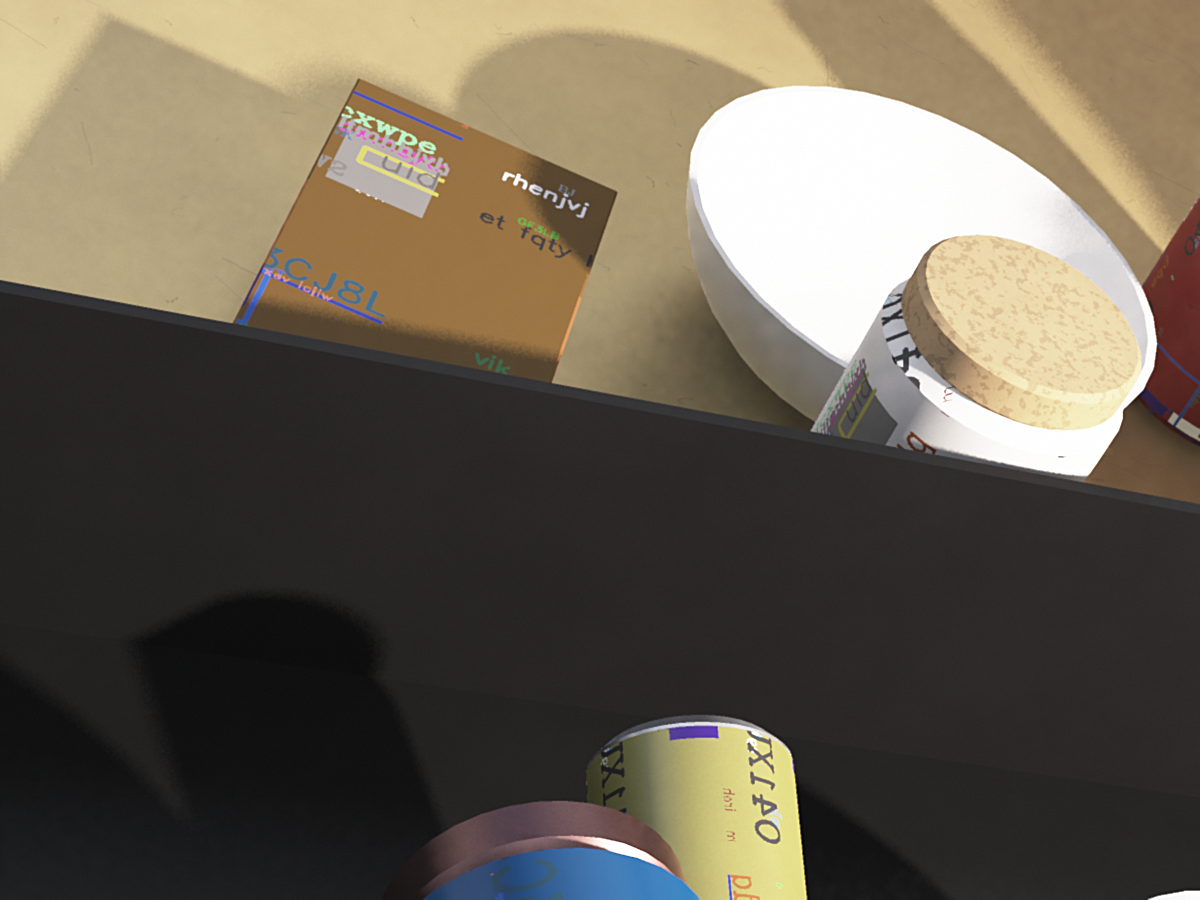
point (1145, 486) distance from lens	41.3 inches.
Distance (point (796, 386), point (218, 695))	9.7 inches.
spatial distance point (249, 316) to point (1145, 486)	14.6 inches.
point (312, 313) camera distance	33.4 inches.
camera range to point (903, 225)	42.4 inches.
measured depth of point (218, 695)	31.7 inches.
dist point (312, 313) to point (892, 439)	6.9 inches.
